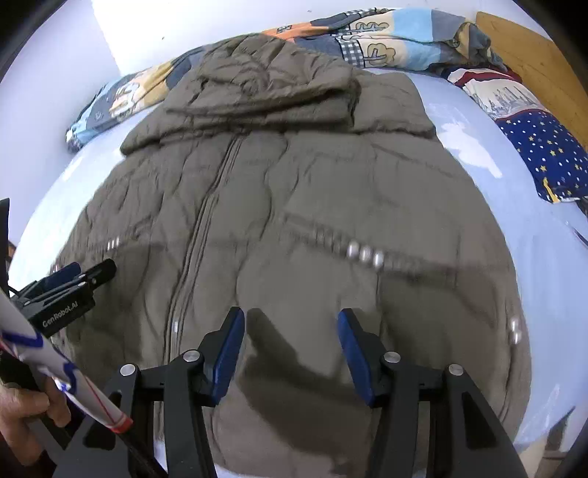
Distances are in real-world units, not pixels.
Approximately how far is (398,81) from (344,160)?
9.10 inches

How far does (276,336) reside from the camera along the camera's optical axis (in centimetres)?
13.0

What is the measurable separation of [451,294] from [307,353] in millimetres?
101

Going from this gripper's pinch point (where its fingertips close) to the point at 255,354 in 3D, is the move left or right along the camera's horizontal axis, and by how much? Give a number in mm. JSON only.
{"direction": "left", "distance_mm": 22}

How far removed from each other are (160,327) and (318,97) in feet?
0.915

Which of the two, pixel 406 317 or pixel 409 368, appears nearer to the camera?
pixel 409 368

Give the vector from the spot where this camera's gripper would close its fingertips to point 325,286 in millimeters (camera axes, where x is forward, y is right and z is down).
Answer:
(10, 21, -15)

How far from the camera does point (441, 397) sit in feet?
0.173

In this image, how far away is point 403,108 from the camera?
8.62 inches

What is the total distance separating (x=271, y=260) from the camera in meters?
0.153

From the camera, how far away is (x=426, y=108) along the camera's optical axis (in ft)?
0.973

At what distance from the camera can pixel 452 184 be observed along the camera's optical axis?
6.25 inches

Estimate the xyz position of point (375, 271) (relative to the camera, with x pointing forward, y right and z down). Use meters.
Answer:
(0.139, 0.055, 0.012)

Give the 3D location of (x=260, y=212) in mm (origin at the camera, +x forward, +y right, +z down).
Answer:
(174, -24, -32)

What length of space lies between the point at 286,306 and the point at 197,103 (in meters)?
0.267

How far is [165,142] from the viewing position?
0.872 ft

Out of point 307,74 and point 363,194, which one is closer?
point 363,194

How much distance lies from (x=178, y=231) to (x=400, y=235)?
178 millimetres

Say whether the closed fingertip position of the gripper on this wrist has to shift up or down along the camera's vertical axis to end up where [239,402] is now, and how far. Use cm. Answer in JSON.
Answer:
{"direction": "down", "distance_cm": 5.5}

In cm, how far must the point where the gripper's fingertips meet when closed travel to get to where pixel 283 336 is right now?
1.4

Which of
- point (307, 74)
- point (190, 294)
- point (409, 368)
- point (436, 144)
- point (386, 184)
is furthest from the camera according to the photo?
point (307, 74)

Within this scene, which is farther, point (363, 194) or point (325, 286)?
point (363, 194)

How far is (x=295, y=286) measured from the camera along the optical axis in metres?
0.142

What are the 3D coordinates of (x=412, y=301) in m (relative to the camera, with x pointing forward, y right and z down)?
(0.125, 0.077, 0.030)

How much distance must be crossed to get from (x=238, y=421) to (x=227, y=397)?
0.018 metres

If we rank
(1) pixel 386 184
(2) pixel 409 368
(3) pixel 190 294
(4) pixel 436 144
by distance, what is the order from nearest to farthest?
(2) pixel 409 368 → (3) pixel 190 294 → (1) pixel 386 184 → (4) pixel 436 144

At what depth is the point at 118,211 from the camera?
216mm
